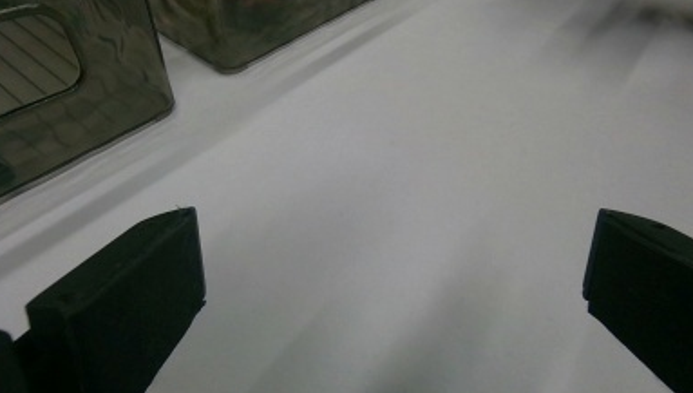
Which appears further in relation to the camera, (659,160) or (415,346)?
(659,160)

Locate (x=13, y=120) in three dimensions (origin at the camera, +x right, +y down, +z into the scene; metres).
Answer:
(-0.119, -0.027, 0.143)

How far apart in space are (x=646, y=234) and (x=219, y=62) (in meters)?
0.205

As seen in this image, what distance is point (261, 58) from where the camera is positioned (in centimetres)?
22.7

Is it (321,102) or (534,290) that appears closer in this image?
(534,290)

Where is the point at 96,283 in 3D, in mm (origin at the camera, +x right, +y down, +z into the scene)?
(-37, 13, 58)

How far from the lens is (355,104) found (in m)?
0.212

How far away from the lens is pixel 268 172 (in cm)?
17.7

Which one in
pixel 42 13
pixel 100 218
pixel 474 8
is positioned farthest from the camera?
pixel 474 8

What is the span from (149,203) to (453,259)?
126 mm

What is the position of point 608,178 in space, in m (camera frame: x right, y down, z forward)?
(0.135, -0.009, 0.196)

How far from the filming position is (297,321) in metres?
0.137

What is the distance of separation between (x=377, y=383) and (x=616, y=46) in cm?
30.0

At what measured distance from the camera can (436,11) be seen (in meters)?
0.286

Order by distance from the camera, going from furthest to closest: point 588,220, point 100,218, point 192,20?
point 192,20, point 588,220, point 100,218

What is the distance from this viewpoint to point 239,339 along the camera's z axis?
0.132 meters

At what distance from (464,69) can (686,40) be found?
0.677 feet

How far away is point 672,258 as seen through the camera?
65mm

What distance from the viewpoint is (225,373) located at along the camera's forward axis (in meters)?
0.125

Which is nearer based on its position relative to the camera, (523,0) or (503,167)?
(503,167)

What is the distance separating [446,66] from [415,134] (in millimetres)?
71

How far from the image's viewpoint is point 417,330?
139 mm

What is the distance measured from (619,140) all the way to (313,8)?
194 millimetres
